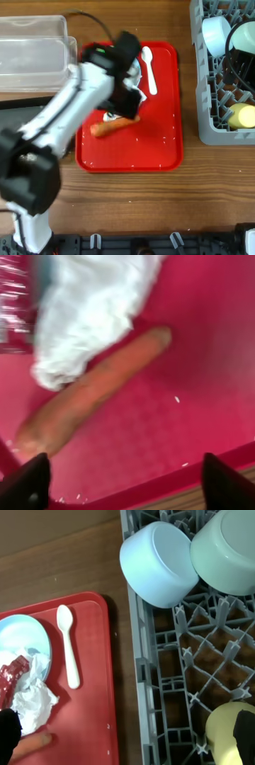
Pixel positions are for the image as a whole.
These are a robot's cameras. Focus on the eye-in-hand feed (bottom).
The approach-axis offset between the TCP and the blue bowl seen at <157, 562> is 21.4 centimetres.
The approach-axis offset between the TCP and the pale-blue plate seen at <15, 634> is 35.1 centimetres.
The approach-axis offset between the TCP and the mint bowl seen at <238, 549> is 21.3 centimetres.
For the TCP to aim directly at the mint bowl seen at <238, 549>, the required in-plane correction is 12.9 centimetres right and 5.4 centimetres up.
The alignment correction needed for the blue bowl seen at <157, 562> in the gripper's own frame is 3.6 centimetres right and 3.8 centimetres up.
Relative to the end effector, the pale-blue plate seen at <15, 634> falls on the left.
